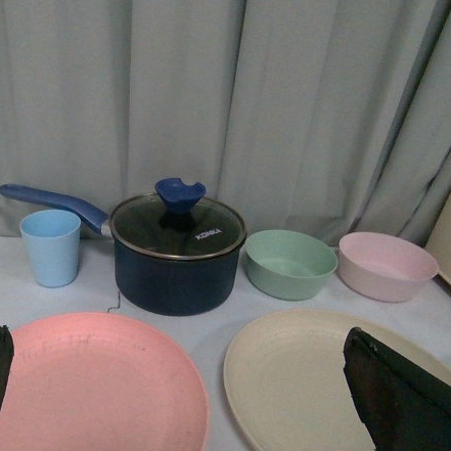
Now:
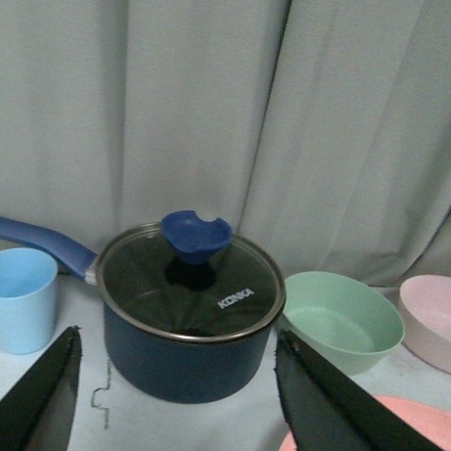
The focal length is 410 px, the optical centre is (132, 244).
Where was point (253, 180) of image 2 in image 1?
[224, 158]
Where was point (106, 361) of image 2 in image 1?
[117, 291]
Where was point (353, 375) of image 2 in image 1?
[300, 300]
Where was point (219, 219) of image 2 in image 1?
[198, 183]
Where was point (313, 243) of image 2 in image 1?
[274, 208]
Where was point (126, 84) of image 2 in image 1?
[130, 88]
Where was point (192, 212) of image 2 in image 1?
[178, 179]
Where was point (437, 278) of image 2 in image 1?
[370, 235]
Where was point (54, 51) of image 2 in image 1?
[80, 66]
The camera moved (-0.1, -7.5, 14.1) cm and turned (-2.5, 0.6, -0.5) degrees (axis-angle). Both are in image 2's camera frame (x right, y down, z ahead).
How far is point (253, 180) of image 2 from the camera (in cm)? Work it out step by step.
In image 1: (224, 158)
Lens distortion: small
Corrected for the turn = (224, 158) rotated by (2.5, -0.6, 0.5) degrees = (221, 140)
Disparity in y = 140 − 180 = -40 px
Pixels from centre = 140 − 244 = -104 px
Depth = (focal length × move down − pixels from centre × move ahead) ÷ disparity = (410 × (-7.5) − (-104) × 14.1) ÷ (-40) = (-3075 − (-1466.4)) ÷ (-40) = -1608.6 ÷ (-40) = 40.2 cm
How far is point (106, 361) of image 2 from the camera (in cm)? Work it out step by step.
In image 1: (117, 291)
Lens distortion: small
Corrected for the turn = (117, 291) rotated by (2.5, -0.6, 0.5) degrees = (112, 273)
Disparity in y = 273 − 361 = -88 px
Pixels from centre = 273 − 244 = 29 px
Depth = (focal length × move down − pixels from centre × move ahead) ÷ disparity = (410 × (-7.5) − 29 × 14.1) ÷ (-88) = (-3075 − 408.9) ÷ (-88) = -3483.9 ÷ (-88) = 39.6 cm
